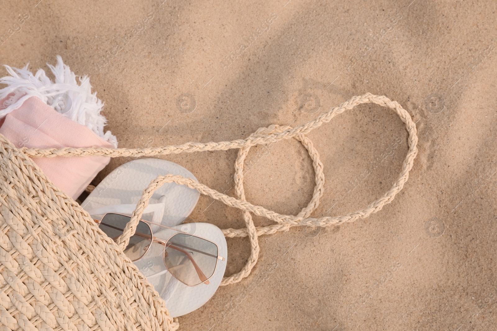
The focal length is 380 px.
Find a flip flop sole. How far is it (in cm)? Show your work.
Position in the image: (134, 186)
Edge pixels: (95, 189), (199, 194)
Span in pixels = √((199 − 95)² + (194 − 189)²) = 104 px
Physical span ≈ 11.9 cm
Distance from the camera = focal length × physical span / span in pixels = 380 × 11.9 / 104 = 43.5 cm
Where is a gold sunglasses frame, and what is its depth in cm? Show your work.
Position in the image: (166, 245)
Edge pixels: (103, 215), (215, 271)
Span in pixels = √((215 − 103)² + (271 − 215)²) = 125 px
Physical span ≈ 13.3 cm
Distance from the camera = focal length × physical span / span in pixels = 380 × 13.3 / 125 = 40.4 cm
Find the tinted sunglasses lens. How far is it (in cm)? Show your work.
Position in the image: (191, 258)
Edge pixels: (166, 243), (213, 273)
Span in pixels = √((213 − 166)² + (273 − 243)²) = 56 px
Physical span ≈ 5.9 cm
Distance from the camera = focal length × physical span / span in pixels = 380 × 5.9 / 56 = 40.0 cm
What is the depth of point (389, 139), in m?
0.43
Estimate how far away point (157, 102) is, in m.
0.45
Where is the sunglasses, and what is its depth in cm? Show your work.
Position in the image: (175, 251)
Edge pixels: (93, 220), (215, 268)
Span in pixels = √((215 − 93)² + (268 − 220)²) = 131 px
Physical span ≈ 14.0 cm
Distance from the camera = focal length × physical span / span in pixels = 380 × 14.0 / 131 = 40.6 cm
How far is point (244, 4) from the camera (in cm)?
45.1
